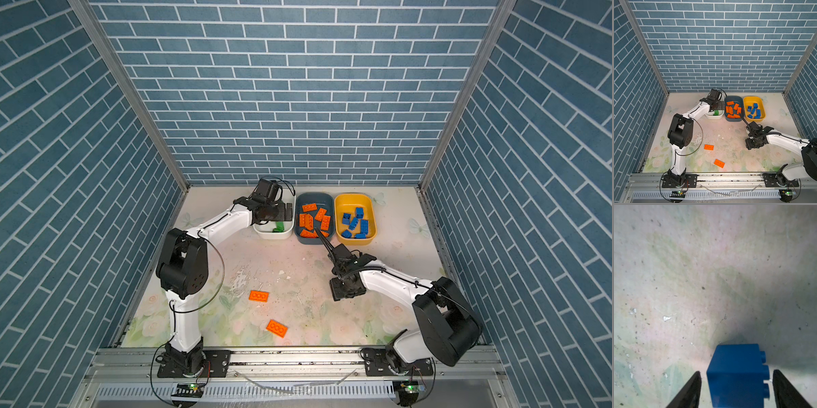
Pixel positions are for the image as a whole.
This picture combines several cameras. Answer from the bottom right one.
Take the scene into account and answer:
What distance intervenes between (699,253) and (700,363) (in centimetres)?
9.4

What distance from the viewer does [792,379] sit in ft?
0.314

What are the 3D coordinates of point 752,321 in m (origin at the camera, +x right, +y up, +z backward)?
(0.032, -0.012, -0.093)

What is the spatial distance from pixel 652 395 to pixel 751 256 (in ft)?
0.578

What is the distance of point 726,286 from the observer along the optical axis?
0.091 meters

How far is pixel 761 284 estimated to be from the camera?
0.274 ft

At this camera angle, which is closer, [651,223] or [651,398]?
[651,223]

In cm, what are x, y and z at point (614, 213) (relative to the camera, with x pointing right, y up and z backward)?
(-7.1, 6.3, -10.1)

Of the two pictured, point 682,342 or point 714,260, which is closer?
point 714,260

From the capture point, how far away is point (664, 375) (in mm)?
132

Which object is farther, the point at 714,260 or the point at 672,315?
the point at 672,315

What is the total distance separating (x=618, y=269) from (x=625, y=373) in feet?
0.346

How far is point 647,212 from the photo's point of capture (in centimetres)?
9.4

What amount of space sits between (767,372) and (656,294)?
0.344ft

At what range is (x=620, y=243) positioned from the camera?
0.105 metres

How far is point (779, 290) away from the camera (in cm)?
8.1

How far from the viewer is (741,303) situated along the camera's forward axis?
0.091 meters
